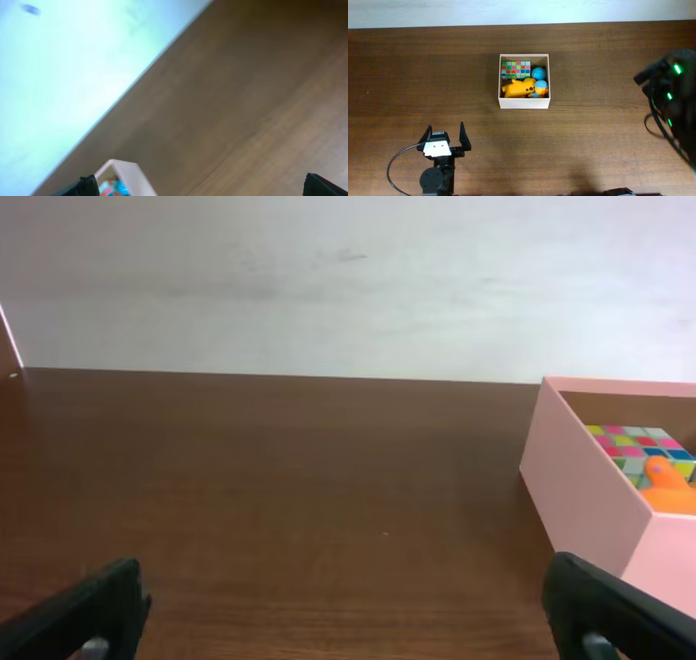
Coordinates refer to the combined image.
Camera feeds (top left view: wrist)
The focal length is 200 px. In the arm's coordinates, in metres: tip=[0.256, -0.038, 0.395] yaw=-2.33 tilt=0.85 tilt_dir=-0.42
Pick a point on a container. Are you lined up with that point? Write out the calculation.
Container: at (144, 193)
Going straight down, the gripper lands at: (262, 187)
Gap right in the image ≈ -0.273 m
Gap up in the image ≈ -0.015 m
Image right, in the arm's axes = (cos(yaw), sin(yaw)) = (cos(-2.33), sin(-2.33)) = (-0.688, -0.725)
Image up, in the arm's axes = (-sin(yaw), cos(yaw)) = (0.725, -0.688)
Move = gap right · image right + gap up · image up = -0.273 · (-0.688, -0.725) + (-0.015) · (0.725, -0.688) = (0.177, 0.208) m
Target = tip + move = (0.256, -0.038) + (0.177, 0.208) = (0.433, 0.170) m
Distance to move = √(0.177² + 0.208²) = 0.273 m
Lined up (within 0.02 m)? 0.273 ≥ 0.02, so no
